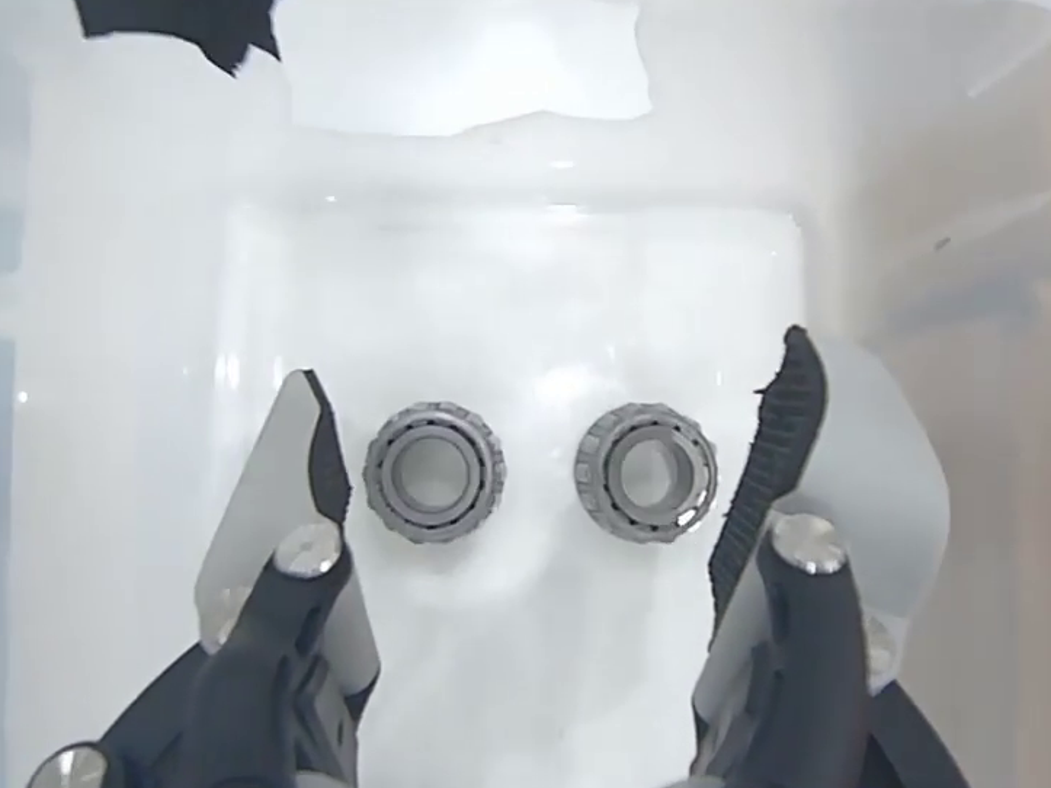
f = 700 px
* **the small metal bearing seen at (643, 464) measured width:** 38 mm.
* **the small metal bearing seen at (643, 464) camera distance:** 194 mm.
